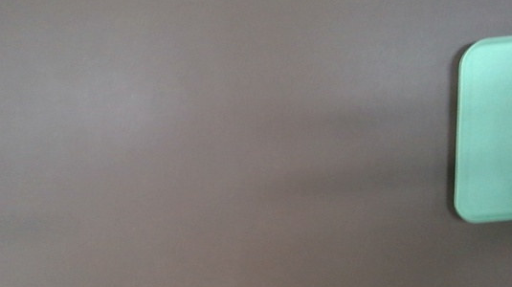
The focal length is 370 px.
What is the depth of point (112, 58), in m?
0.541
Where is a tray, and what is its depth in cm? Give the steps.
Location: (490, 133)
Edge pixels: (486, 38), (486, 222)
Apparent size = 222 − 38 = 184 px
Physical size ≈ 27.2 cm
Distance from the camera = focal length × physical size ÷ apparent size = 370 × 27.2 ÷ 184 = 54.7 cm
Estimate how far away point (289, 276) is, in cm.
60.1
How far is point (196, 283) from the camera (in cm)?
60.7
